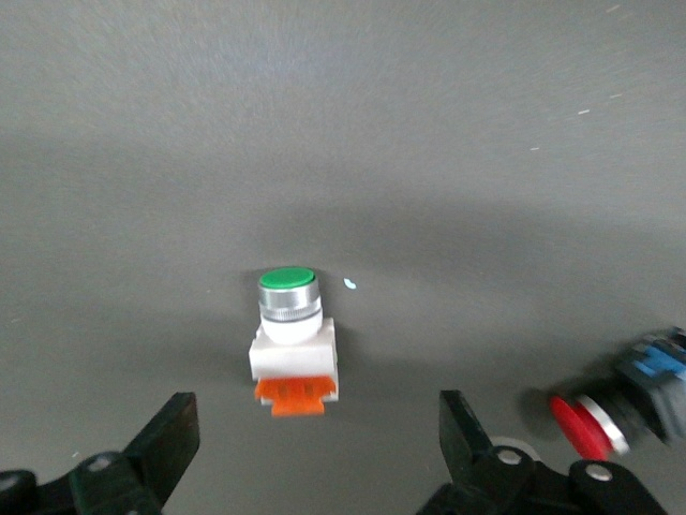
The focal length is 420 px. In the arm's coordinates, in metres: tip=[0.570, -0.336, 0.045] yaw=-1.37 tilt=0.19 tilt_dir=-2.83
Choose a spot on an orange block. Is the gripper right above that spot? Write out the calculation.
Orange block: at (296, 396)
Spot straight below the gripper: (322, 388)
Error right in the picture ≈ -0.012 m
Error up in the picture ≈ -0.004 m
Picture right, in the arm's axes = (cos(yaw), sin(yaw)) = (cos(-1.37), sin(-1.37)) = (0.199, -0.980)
Picture up, in the arm's axes = (-sin(yaw), cos(yaw)) = (0.980, 0.199)
Move = error right × picture right + error up × picture up = -0.012 × (0.199, -0.980) + (-0.004) × (0.980, 0.199) = (-0.006, 0.011) m
Goal = tip + move = (0.570, -0.336) + (-0.006, 0.011) = (0.564, -0.325) m
Length of the move = √((-0.006)² + 0.011²) = 0.013 m
Lined up (within 0.02 m)? 0.013 < 0.02, so yes
